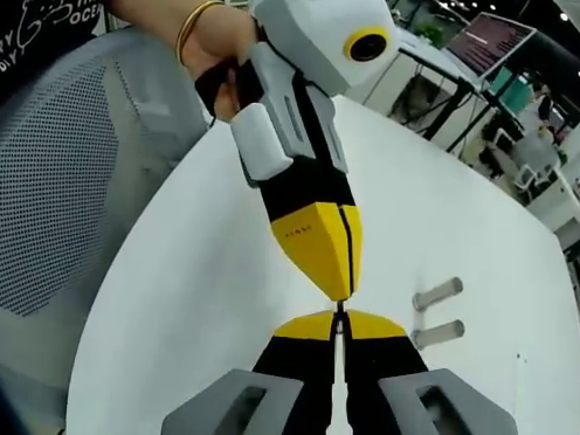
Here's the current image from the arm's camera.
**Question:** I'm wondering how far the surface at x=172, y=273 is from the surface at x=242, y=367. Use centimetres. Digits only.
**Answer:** 10.3

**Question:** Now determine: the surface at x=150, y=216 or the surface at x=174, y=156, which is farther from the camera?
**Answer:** surface at x=174, y=156

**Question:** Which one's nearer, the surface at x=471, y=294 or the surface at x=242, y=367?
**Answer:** surface at x=242, y=367

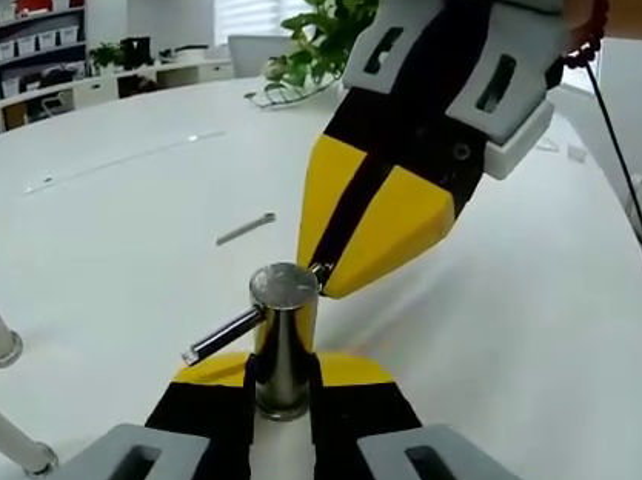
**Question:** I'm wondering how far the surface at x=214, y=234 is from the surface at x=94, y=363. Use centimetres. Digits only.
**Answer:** 12.5

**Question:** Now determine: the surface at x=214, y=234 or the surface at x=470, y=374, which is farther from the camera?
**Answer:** surface at x=214, y=234

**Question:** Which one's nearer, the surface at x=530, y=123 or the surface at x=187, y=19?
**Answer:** surface at x=530, y=123

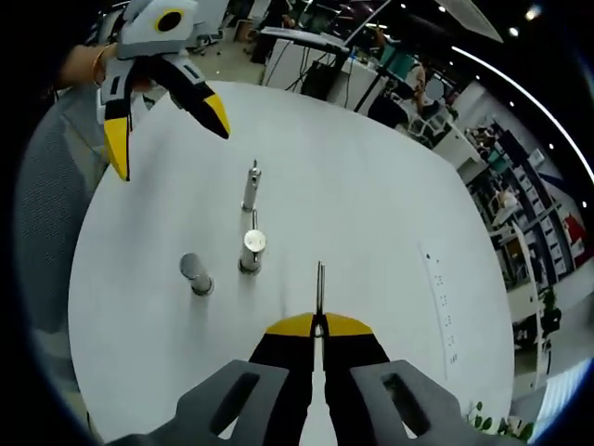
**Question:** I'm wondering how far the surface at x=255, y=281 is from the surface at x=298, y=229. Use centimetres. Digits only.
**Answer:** 8.6

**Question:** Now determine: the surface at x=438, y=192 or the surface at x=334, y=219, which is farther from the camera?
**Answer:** surface at x=438, y=192

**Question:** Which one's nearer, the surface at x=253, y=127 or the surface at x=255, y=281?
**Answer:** surface at x=255, y=281

